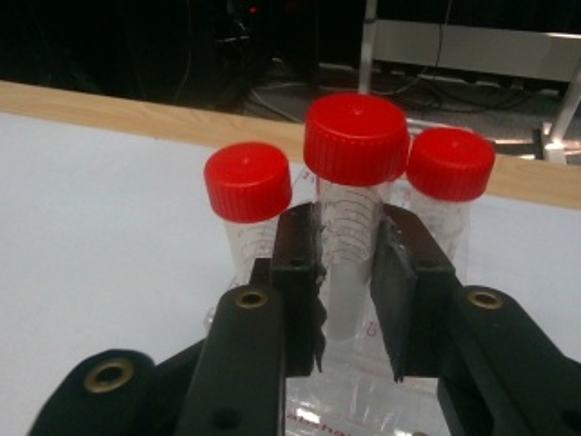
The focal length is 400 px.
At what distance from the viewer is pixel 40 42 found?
4.358ft

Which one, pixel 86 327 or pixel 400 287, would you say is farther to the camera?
pixel 86 327

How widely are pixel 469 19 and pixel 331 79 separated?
26.36 inches

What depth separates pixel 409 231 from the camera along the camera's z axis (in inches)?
3.28

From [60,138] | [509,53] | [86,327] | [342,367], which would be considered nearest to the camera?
[342,367]

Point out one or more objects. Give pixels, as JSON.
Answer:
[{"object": "clear tube", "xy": [345, 246]}]

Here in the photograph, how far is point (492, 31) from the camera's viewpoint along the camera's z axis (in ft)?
4.326

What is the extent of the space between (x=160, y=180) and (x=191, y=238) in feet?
0.246

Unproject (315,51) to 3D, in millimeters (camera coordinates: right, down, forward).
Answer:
(95, -633, 1496)

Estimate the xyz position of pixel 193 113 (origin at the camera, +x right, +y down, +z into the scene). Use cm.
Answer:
(-10.7, -11.6, 44.2)

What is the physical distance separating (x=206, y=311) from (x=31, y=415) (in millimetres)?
87

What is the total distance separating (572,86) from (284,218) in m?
1.595

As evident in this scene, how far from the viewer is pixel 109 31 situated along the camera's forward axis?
1374mm

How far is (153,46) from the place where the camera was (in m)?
1.403

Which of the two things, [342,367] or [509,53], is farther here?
[509,53]

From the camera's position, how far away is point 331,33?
6.434 ft

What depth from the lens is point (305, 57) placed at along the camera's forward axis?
5.270 feet

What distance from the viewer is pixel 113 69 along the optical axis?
1.462 metres
